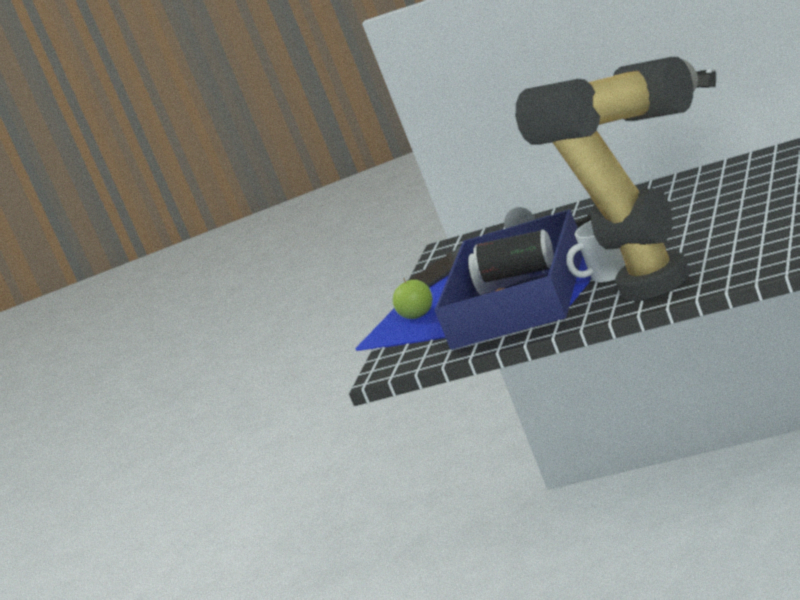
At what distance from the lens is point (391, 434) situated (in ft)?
15.887

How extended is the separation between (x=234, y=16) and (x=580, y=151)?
12.954 ft

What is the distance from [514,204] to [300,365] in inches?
64.15

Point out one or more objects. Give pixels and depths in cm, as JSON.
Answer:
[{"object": "can", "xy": [513, 256], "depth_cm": 337.5}]

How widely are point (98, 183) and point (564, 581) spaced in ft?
11.737

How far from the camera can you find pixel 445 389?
16.317ft

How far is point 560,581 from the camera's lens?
3.876 meters

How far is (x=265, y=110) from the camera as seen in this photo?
6.999m

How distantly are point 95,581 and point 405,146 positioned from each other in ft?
8.983

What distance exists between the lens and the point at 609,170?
313.3cm

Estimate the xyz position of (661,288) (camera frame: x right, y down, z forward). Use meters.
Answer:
(0.410, -0.018, 3.206)

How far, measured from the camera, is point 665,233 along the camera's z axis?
321.1 centimetres

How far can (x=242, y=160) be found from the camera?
705.1 cm

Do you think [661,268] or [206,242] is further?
[206,242]

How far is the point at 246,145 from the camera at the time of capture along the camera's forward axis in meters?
7.035

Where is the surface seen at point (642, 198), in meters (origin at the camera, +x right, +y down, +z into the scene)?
(0.376, -0.158, 3.175)

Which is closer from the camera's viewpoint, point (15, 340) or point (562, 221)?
point (562, 221)

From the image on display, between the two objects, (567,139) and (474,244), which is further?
(474,244)
